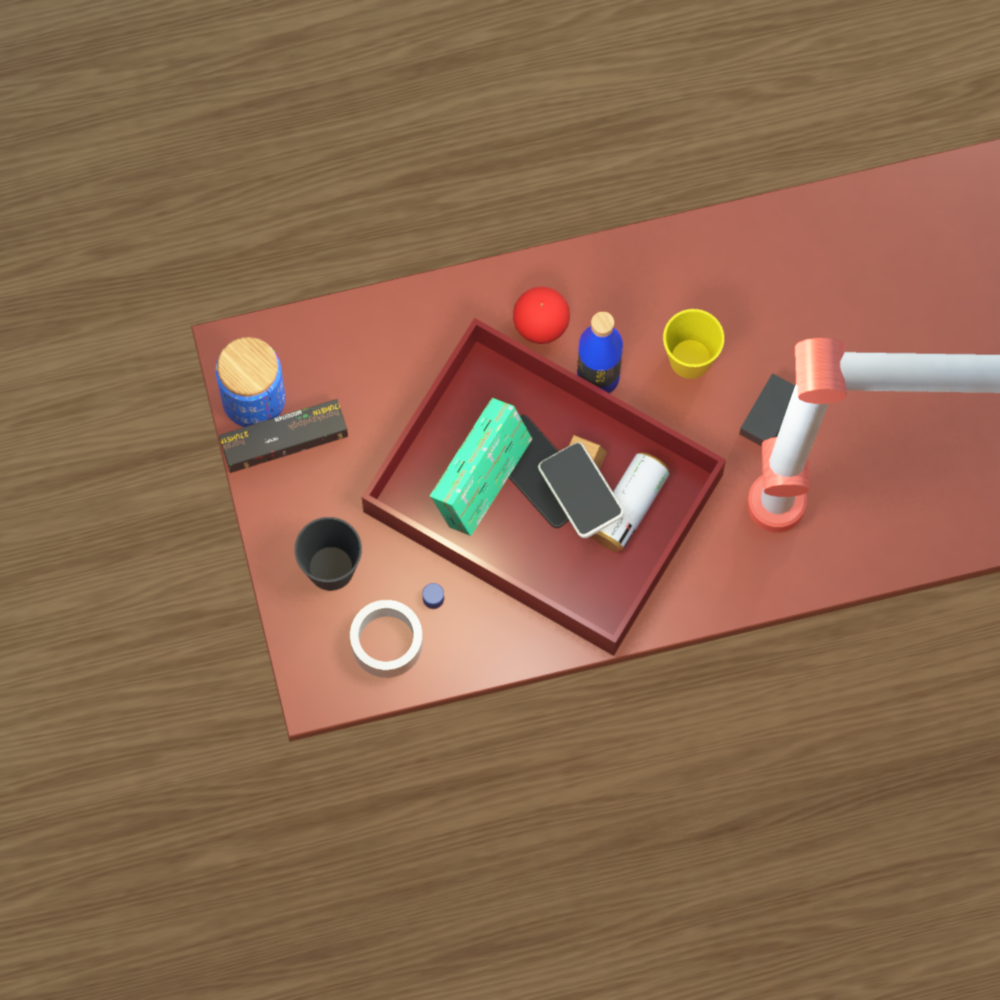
depth at point (486, 451): 5.4 metres
the cup at (693, 342) distance to camera: 5.6 metres
the can at (633, 499) distance from lens: 5.4 metres
the cylinder at (433, 596) z-depth: 5.4 metres
